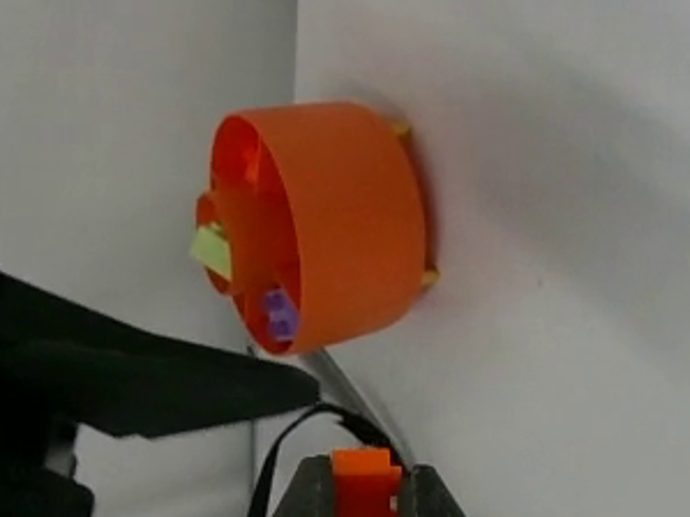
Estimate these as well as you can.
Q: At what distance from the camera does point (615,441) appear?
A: 42.1 centimetres
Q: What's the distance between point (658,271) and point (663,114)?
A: 6.5 centimetres
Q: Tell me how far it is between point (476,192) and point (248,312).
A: 17.1 centimetres
